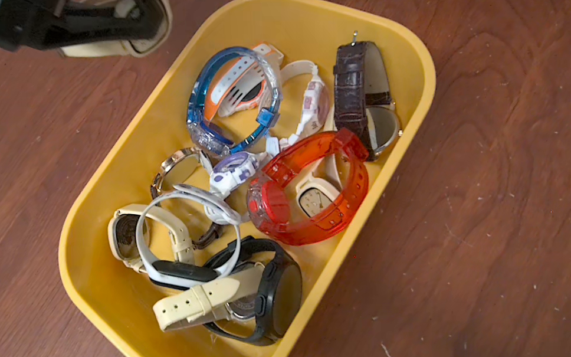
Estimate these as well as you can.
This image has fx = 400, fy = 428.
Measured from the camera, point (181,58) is twenty-nine centimetres away.
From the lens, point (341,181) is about twenty-eight centimetres away.
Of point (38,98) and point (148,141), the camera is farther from point (38,98).
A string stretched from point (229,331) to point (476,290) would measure fifteen centimetres.
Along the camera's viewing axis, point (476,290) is twenty-six centimetres out.
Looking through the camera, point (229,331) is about twenty-five centimetres away.
